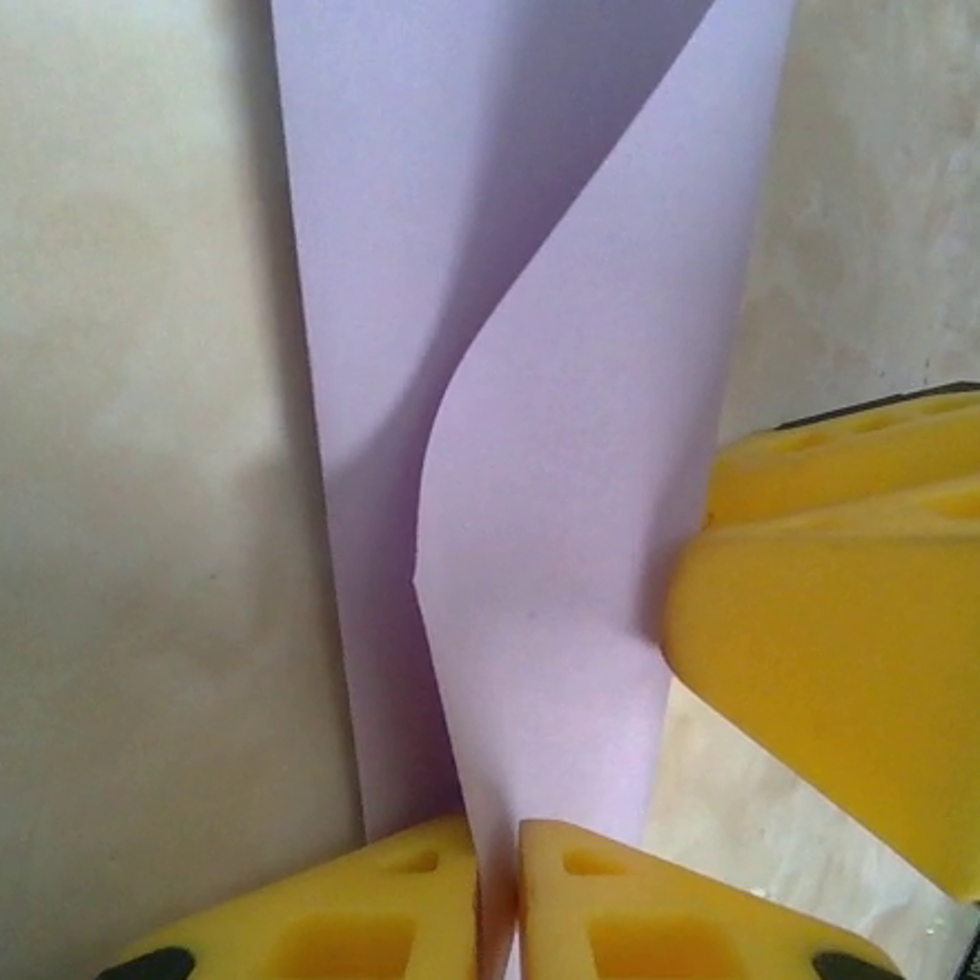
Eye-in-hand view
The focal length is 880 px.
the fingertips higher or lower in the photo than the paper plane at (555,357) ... Lower.
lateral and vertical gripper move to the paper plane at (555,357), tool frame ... 0.005 metres right, 0.050 metres up.
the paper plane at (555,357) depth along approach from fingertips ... 0.017 metres.
